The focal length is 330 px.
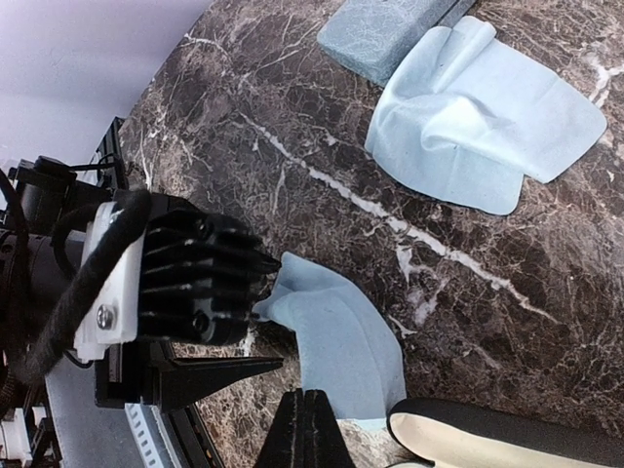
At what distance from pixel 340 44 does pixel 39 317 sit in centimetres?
22.4

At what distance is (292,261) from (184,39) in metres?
0.40

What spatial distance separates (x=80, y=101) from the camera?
44.9cm

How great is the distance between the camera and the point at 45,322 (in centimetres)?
11.7

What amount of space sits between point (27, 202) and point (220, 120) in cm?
22.9

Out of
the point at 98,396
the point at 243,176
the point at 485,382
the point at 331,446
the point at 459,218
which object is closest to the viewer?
the point at 331,446

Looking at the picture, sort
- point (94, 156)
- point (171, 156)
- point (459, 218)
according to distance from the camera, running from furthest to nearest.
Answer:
point (94, 156) → point (171, 156) → point (459, 218)

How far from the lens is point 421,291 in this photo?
16.5 centimetres

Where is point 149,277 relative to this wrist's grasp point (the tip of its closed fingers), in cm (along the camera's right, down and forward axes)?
(-3.7, -4.2, -1.9)

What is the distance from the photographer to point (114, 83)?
45.5 centimetres

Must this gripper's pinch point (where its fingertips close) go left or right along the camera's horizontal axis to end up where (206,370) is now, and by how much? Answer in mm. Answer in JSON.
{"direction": "left", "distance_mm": 46}

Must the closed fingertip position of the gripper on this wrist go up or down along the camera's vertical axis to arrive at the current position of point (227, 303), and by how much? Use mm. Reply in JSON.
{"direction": "up", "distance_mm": 36}

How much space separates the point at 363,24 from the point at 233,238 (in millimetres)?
175

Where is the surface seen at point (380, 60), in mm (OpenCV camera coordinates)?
(44, -99, 170)

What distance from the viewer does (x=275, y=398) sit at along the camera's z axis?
20.1 cm

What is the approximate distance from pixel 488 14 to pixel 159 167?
1.144 ft

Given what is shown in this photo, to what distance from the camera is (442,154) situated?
17.1 centimetres

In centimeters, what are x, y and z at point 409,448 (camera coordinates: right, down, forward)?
(5.4, 10.8, 14.0)

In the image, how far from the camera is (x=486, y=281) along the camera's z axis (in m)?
0.15

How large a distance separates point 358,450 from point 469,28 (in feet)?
0.87

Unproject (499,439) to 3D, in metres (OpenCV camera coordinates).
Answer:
(0.068, 0.070, 0.086)

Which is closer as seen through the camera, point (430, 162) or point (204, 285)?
point (204, 285)

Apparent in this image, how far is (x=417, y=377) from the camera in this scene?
0.509 feet

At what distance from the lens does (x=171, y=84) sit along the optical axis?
0.39 metres

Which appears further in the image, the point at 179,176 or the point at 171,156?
the point at 171,156

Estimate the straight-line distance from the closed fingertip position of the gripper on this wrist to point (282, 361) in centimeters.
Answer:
9.4

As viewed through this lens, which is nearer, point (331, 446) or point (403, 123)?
point (331, 446)
